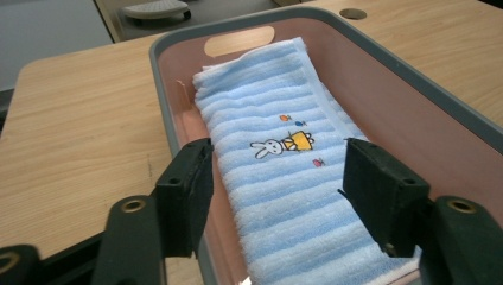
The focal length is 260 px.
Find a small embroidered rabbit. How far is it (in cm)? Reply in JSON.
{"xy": [299, 141], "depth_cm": 24.5}
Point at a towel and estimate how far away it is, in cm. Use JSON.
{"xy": [280, 126], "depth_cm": 25.7}
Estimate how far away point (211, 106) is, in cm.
27.4
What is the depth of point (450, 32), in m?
0.42
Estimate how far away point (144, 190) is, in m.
0.24
